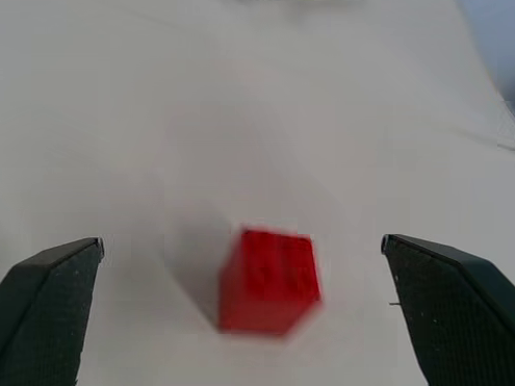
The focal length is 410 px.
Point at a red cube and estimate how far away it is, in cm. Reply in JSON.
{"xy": [269, 280], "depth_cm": 15.5}
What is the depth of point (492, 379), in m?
0.064
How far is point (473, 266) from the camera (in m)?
0.074
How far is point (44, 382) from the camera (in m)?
0.069
